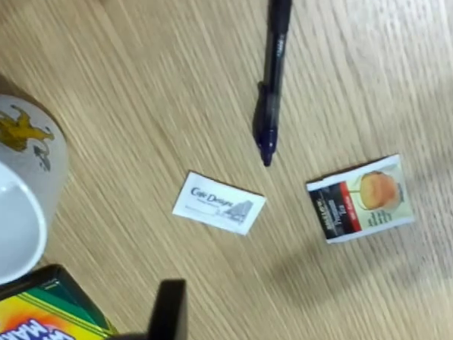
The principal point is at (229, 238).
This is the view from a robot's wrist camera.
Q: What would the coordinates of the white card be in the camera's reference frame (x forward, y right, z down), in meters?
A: [0.398, -0.010, -0.026]
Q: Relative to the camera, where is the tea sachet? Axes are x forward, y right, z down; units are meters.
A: [0.392, 0.091, -0.027]
